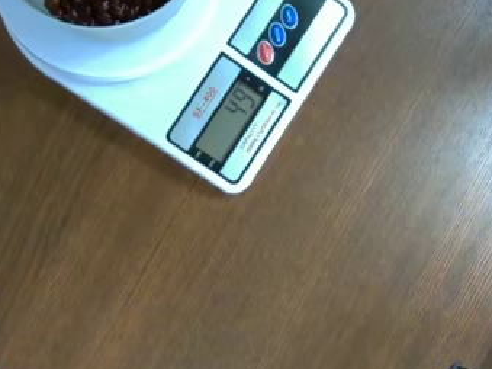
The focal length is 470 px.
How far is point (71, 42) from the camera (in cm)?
28.2
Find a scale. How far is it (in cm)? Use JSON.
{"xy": [203, 83], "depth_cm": 30.5}
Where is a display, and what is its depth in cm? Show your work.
Location: (243, 99)
Edges: (207, 153), (252, 87)
Size in pixels = √((252 − 207)² + (153 − 87)²) = 80 px
Physical size ≈ 5.3 cm
Depth = focal length × physical size / size in pixels = 470 × 5.3 / 80 = 31.1 cm
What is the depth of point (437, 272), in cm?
32.4
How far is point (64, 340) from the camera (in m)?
0.317
